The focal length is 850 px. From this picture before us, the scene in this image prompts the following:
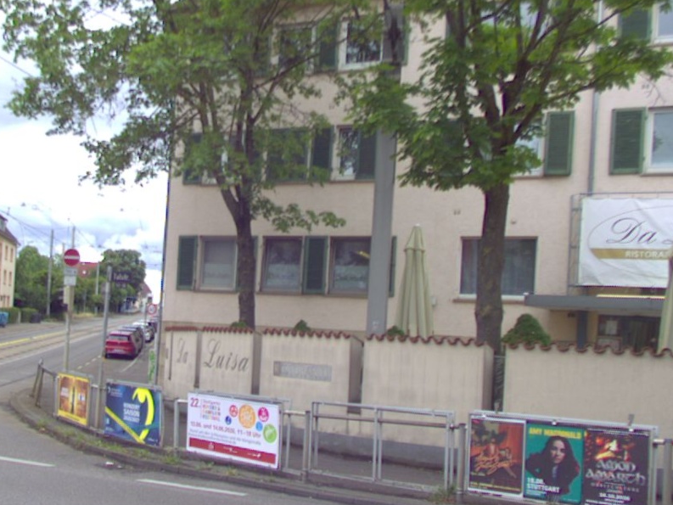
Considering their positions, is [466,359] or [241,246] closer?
[466,359]

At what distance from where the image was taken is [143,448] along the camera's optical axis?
1348 centimetres

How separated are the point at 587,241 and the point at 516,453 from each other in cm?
1200

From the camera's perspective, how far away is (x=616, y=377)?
1139 centimetres

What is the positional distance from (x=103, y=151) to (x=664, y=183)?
12893mm

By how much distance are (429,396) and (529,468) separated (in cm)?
302

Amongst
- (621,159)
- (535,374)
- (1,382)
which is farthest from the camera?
(1,382)

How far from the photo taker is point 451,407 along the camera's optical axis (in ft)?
40.7

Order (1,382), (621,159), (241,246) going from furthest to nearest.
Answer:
(1,382), (241,246), (621,159)

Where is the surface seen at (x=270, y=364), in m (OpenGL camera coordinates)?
(-1.19, -1.94, -15.13)

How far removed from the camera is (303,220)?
20.0 metres

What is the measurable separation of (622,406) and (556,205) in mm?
10782

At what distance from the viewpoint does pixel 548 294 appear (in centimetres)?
2039

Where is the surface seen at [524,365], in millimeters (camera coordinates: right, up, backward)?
(2428, -1488, -11928)

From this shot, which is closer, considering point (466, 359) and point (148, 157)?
point (466, 359)

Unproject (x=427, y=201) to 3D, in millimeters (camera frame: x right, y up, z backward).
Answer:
(2175, 1224, -22287)

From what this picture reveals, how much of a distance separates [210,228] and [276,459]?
13.2 m

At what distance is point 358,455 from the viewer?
13.4 metres

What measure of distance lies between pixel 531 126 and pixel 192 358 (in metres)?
8.69

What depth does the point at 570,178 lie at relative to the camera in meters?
21.6

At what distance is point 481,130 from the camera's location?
40.4ft

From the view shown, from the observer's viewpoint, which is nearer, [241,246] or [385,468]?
[385,468]

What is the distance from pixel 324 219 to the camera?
65.9ft
